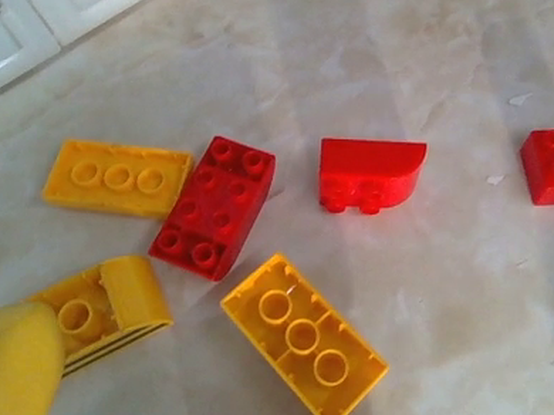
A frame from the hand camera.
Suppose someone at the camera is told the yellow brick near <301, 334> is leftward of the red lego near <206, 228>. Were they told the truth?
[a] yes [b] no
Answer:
[b]
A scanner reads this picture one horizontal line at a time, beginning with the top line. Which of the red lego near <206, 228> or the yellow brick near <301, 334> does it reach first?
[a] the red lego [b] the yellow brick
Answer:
[a]
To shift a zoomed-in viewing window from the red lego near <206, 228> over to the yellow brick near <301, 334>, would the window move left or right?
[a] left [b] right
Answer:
[b]
